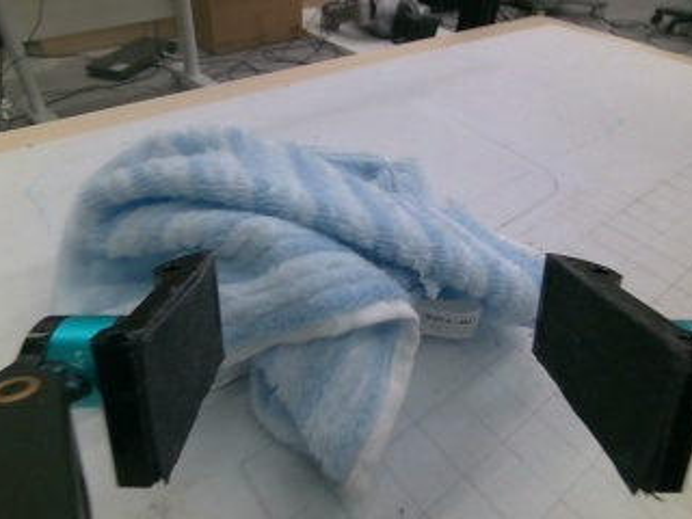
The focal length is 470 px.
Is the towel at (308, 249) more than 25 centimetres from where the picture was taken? no
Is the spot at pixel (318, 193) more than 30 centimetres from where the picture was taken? no
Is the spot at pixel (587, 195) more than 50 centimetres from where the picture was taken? no
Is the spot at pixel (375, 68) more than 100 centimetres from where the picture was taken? no
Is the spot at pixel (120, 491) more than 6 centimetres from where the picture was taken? yes
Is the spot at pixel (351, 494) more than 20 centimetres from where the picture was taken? no
